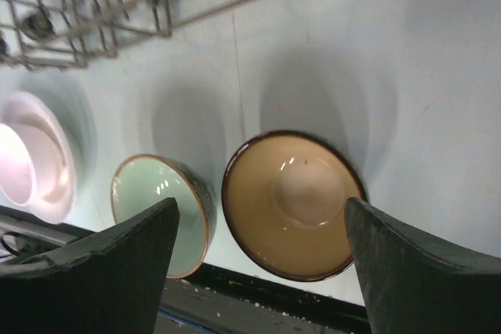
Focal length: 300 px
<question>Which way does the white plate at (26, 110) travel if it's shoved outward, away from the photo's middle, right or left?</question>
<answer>Left.</answer>
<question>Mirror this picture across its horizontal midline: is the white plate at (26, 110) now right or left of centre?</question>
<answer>Left.</answer>
